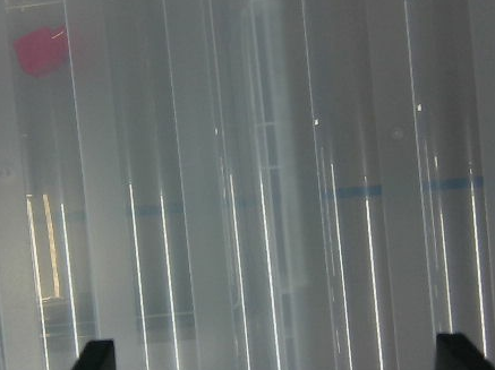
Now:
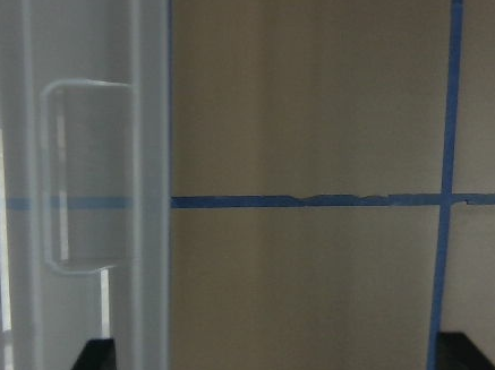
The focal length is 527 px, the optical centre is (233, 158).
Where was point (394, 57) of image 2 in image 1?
out of view
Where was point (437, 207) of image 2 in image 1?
out of view
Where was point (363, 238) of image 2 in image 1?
out of view
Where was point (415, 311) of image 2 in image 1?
out of view
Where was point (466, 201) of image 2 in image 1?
out of view
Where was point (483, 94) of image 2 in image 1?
out of view
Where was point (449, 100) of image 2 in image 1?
out of view
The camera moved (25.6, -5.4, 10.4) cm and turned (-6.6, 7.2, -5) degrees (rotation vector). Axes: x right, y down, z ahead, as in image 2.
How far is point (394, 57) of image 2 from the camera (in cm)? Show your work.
Match in image 1: out of view, so can't triangulate
Estimated depth ≈ 43.2 cm
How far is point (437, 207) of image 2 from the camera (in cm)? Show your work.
Match in image 1: out of view, so can't triangulate
Estimated depth ≈ 45.5 cm
